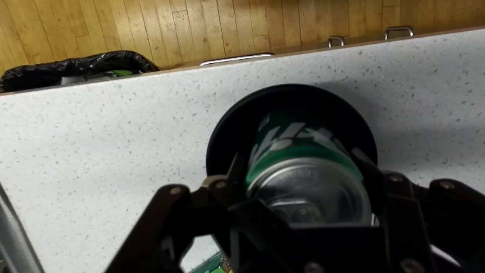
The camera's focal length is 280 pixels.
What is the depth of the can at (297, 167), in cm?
13.9
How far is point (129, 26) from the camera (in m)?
1.09
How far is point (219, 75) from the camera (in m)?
0.24
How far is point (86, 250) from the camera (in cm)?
32.4
